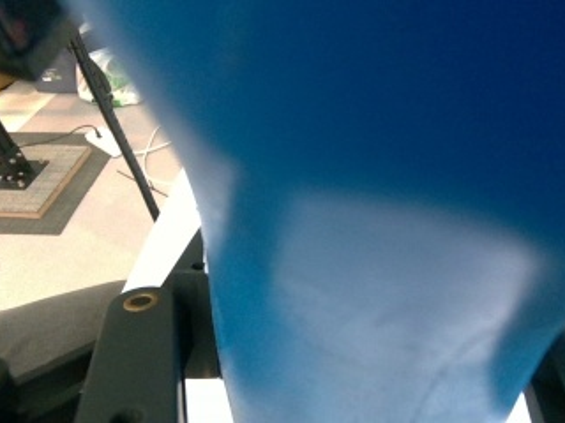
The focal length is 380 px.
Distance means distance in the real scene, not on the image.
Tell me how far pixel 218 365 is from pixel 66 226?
1.471m

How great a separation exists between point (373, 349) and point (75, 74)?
2.353m

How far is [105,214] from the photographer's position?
4.572ft

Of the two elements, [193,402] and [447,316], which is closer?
[447,316]

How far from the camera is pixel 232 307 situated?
6.7cm

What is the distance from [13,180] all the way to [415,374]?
1.805 m

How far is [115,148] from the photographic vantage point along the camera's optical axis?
166.7cm

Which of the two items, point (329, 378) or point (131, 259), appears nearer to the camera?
point (329, 378)

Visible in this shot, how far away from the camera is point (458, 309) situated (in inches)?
2.03

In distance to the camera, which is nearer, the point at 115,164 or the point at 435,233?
the point at 435,233

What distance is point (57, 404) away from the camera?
0.067m

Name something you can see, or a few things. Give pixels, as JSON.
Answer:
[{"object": "bulb", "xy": [410, 133]}]

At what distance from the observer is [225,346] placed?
0.254ft

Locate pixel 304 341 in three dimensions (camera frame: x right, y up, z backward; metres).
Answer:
(0.004, -0.021, -0.062)

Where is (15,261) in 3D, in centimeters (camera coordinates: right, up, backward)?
(-85.3, -16.1, -125.2)

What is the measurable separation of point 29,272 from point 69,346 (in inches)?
40.37

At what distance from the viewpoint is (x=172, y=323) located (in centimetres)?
7.1

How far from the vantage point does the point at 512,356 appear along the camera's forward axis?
59 mm
